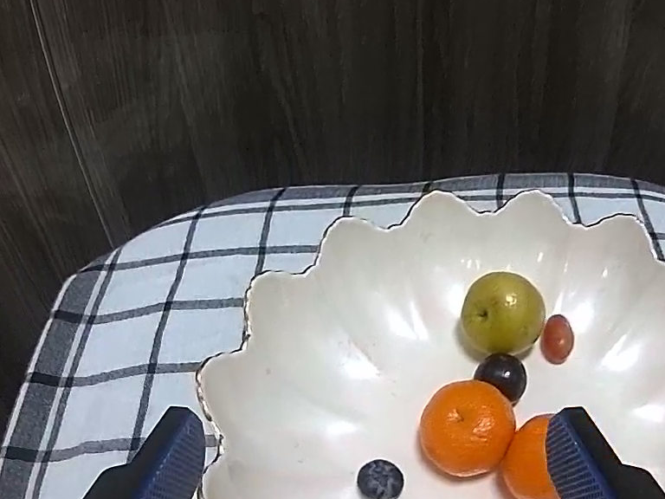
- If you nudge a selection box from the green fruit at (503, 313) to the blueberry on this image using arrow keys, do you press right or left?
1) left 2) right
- 1) left
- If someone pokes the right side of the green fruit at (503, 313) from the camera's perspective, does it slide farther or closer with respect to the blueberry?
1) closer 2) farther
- 1) closer
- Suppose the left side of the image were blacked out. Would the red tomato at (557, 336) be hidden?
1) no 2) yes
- 1) no
